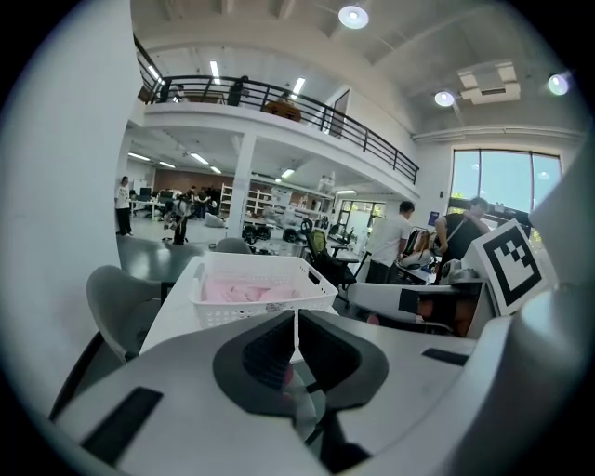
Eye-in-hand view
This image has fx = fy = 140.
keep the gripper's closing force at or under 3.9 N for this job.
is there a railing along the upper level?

yes, a dark railing runs along the upper floor.

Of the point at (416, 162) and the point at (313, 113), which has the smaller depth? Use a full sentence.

Of the point at (416, 162) and the point at (313, 113), the shallower in depth is the point at (313, 113).

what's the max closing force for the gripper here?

3.9 N

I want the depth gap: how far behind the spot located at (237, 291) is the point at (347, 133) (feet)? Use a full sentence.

The depth gap between the spot located at (237, 291) and the farther point at (347, 133) is 7.9 ft.

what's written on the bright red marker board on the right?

the board on the right isn't red, it's white with a black square pattern on it.

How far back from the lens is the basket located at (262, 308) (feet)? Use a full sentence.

The basket located at (262, 308) is at a depth of 0.8 ft.

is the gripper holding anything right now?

it doesn't look like it's holding anything, the black fingers seem empty.

